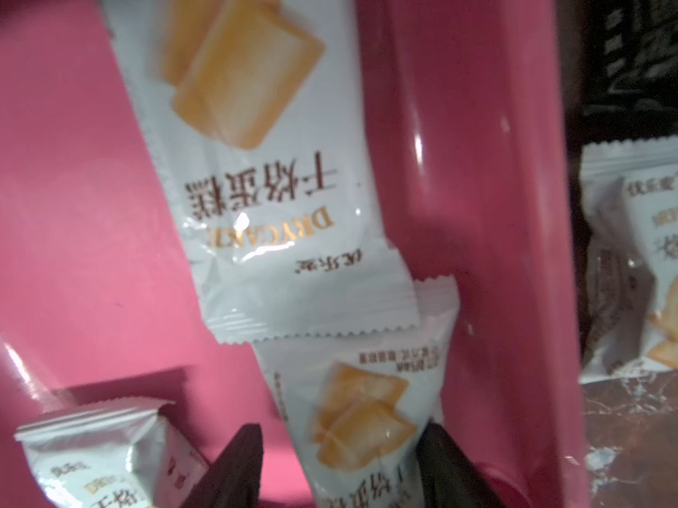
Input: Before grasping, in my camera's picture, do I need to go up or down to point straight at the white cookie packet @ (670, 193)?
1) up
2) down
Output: 1)
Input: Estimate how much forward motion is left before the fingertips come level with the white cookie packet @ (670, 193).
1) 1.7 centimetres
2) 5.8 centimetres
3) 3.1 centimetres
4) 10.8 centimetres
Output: 3)
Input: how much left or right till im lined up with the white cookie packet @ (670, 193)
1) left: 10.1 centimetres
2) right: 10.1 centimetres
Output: 2)
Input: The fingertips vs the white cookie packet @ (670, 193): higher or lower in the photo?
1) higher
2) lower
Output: 2)
